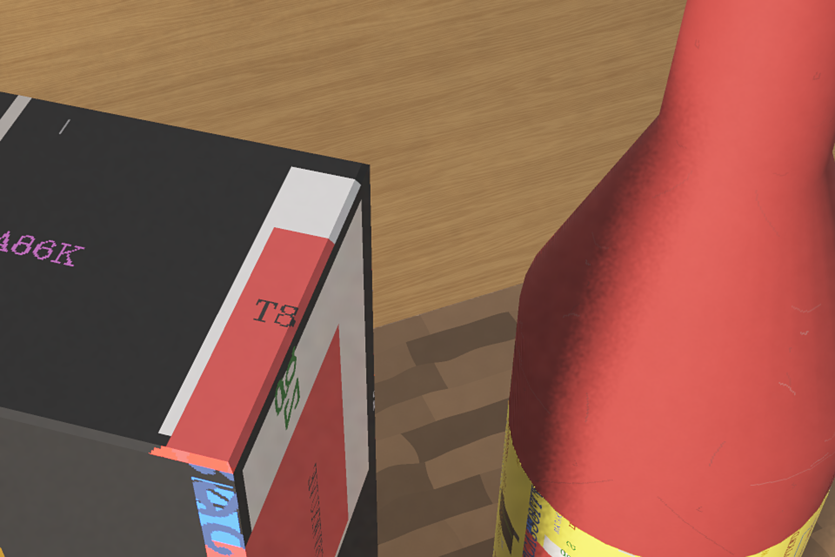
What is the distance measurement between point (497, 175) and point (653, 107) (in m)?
0.296

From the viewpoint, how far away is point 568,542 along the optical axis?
297mm

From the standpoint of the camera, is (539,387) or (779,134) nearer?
(779,134)

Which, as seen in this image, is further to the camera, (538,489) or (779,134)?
(538,489)

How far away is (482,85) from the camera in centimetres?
210.5

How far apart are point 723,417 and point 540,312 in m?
0.043

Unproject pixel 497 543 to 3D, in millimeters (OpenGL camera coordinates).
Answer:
(21, -69, -346)

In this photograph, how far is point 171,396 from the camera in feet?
0.487

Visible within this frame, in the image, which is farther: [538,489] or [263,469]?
[538,489]

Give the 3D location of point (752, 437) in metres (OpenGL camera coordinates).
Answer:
(0.064, -0.030, -0.255)

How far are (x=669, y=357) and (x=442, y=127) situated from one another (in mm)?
1803

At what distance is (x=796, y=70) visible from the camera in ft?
0.706

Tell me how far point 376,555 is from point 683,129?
3.76 inches

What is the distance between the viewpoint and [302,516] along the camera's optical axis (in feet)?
0.589

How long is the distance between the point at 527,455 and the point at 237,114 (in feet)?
5.928

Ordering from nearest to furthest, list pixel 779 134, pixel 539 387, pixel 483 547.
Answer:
1. pixel 779 134
2. pixel 539 387
3. pixel 483 547

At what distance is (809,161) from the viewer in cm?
23.2

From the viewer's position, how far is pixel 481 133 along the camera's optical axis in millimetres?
2028

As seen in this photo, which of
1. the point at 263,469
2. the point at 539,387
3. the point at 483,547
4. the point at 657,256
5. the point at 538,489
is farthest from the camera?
the point at 483,547

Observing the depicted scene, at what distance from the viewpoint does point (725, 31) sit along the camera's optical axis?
21.5 centimetres

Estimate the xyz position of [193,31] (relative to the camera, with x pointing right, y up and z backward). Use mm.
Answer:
(-369, 406, -2191)

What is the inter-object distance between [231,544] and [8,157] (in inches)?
2.37

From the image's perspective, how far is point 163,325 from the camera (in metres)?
0.155
